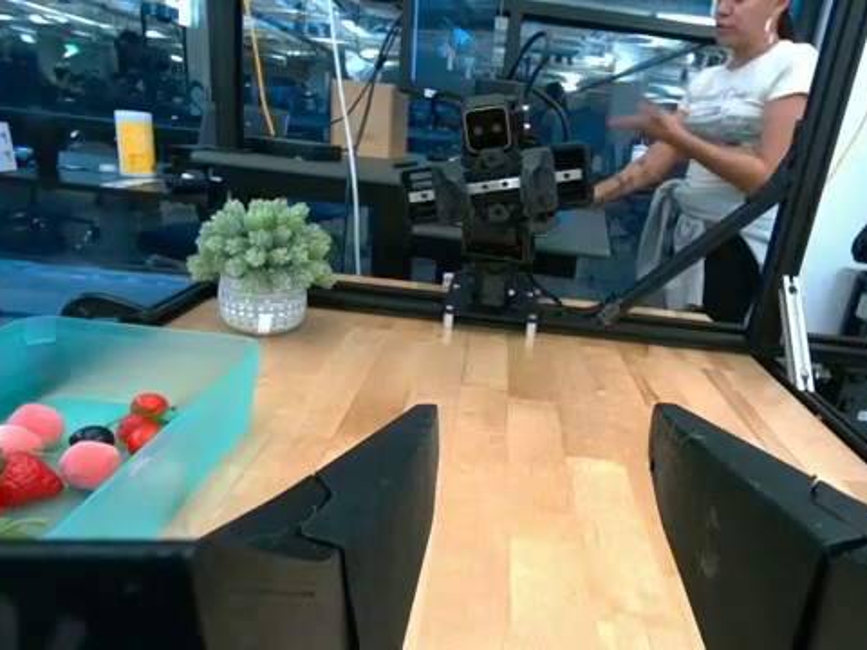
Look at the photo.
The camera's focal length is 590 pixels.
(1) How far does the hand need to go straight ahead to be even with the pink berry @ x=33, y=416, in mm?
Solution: 254mm
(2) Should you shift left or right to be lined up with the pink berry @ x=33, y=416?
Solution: left
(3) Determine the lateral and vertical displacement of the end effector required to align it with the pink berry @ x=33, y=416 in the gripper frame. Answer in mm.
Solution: 327mm left; 134mm down
